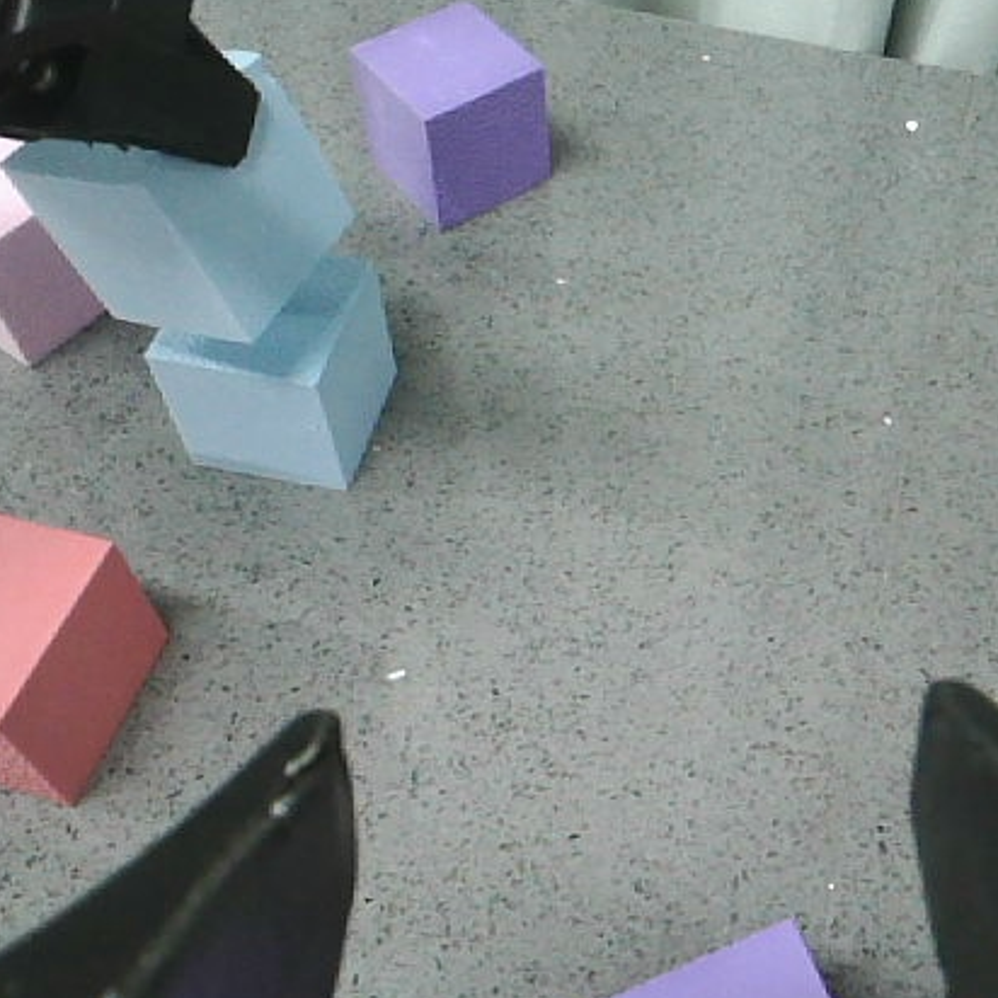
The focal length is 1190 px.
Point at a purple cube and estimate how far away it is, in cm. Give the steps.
Position in the image: (449, 88)
Endpoints: (419, 20), (498, 205)
Apparent span = √((498 - 419)² + (205 - 20)²) = 201 px
True span ≈ 8.3 cm
Depth = focal length × true span / apparent span = 1190 × 8.3 / 201 = 49.1 cm
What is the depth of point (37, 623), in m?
0.339
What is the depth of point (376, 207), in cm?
53.2
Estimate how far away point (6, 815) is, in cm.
36.7
